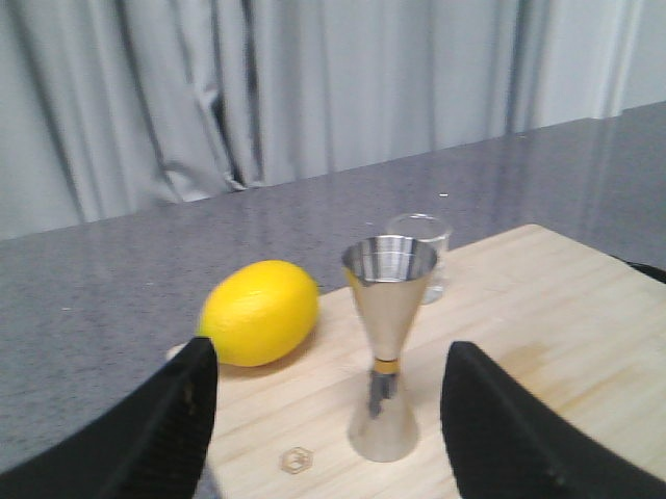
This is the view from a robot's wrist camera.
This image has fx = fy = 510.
If a zoomed-in crop is centered on the jigger at pixel (387, 267) and I want it on the lemon at pixel (260, 312) instead, which way do I slide the crop, left or right?

left

If you walked around to the far side and faced the camera, would the lemon at pixel (260, 312) be on your right or left relative to the jigger at pixel (387, 267)?

right

